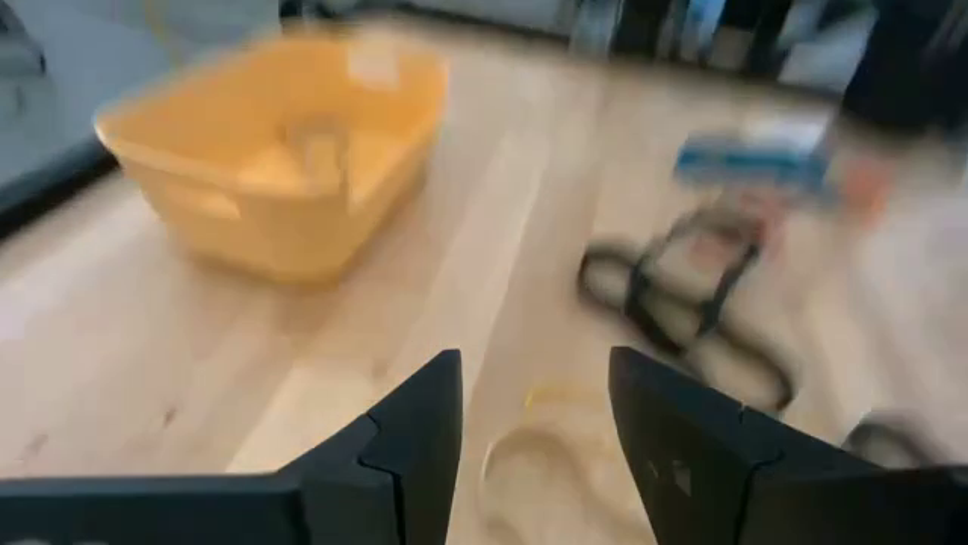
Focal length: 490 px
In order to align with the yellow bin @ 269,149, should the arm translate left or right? left
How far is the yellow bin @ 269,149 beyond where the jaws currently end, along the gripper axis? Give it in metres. 0.297
